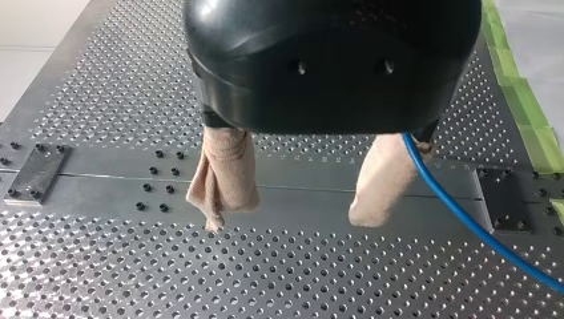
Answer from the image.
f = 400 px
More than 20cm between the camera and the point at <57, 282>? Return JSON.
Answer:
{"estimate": true}
